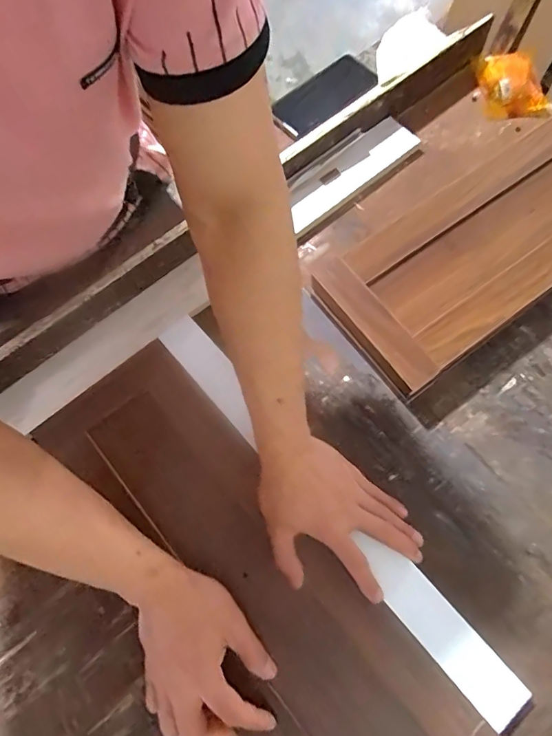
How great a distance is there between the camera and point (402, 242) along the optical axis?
1.951ft

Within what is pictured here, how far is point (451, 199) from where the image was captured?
60.0 cm

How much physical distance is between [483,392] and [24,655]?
550 millimetres

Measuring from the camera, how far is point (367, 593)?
43.3 cm

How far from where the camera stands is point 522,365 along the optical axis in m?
0.537

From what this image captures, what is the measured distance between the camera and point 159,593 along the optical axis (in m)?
0.403

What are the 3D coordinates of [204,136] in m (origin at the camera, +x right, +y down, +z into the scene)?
(-0.045, -0.146, 0.291)

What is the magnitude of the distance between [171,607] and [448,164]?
0.620 meters

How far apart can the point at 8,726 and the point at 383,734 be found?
0.344 metres

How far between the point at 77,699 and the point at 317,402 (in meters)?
0.371

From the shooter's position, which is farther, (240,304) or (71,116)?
(240,304)

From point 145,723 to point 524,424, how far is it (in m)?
0.487

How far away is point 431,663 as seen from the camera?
1.389ft

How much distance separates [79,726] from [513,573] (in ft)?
1.434

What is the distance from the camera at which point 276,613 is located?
0.441 metres

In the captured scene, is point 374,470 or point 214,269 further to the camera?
point 374,470

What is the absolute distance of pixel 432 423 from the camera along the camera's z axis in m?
0.515

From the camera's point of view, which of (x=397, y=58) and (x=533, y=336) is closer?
(x=533, y=336)

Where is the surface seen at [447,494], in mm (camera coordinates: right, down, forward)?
(182, 135, 489)

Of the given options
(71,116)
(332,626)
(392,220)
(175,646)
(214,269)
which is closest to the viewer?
(71,116)

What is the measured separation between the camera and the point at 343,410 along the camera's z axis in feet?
1.710

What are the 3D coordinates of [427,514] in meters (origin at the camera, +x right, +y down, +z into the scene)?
(0.158, 0.152, 0.480)

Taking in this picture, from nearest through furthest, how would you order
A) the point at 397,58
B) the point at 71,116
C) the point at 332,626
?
the point at 71,116, the point at 332,626, the point at 397,58
